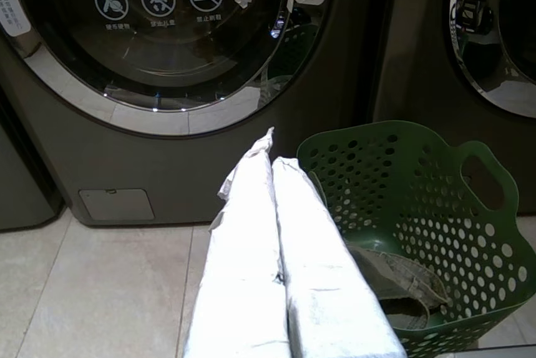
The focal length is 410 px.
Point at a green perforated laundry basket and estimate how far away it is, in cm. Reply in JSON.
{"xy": [405, 207], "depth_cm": 84.4}
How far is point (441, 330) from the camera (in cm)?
50.9
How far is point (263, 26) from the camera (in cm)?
67.2
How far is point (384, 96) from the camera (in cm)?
76.8
